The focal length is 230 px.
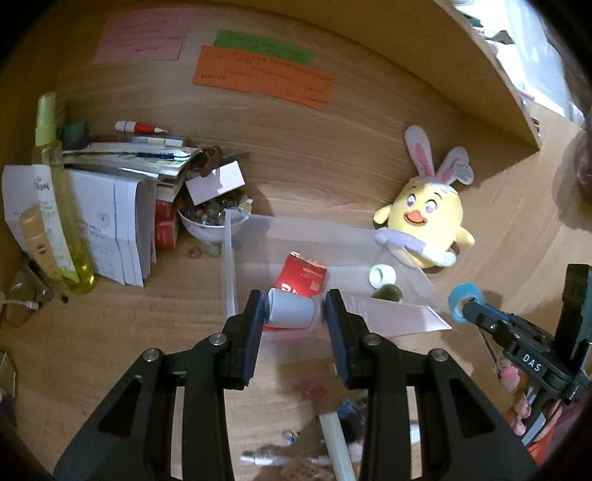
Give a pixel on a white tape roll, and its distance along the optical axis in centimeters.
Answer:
(382,276), 32.2 centimeters

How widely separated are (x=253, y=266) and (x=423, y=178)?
35.4cm

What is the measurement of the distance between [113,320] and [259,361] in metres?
0.165

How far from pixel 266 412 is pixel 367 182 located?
0.413 meters

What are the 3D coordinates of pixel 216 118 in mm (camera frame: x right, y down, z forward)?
(-115, -175, 280)

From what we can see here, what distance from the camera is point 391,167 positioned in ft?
1.370

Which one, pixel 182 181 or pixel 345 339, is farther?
pixel 182 181

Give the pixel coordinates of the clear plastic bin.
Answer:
[315, 231]

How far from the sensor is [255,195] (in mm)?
376

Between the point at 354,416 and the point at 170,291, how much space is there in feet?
0.769

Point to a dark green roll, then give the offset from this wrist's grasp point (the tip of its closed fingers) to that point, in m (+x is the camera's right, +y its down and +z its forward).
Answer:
(387, 293), offset (0.124, 0.038, 0.150)

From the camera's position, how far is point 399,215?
402 mm

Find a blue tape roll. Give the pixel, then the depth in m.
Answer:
(463, 296), 0.168 m

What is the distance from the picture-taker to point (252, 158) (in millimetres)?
336

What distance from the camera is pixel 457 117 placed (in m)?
0.363

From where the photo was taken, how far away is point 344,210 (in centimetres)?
45.2

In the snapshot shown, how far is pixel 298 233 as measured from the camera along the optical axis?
30.1 cm

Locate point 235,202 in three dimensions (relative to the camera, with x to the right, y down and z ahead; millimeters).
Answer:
(-85, -52, 309)

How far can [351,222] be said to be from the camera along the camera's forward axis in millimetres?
477

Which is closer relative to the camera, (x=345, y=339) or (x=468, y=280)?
(x=345, y=339)

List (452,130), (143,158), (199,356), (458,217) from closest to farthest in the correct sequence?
(199,356), (143,158), (458,217), (452,130)

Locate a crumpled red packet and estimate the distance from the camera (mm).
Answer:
[305, 276], 281 mm

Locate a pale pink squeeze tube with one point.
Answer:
(392, 315)
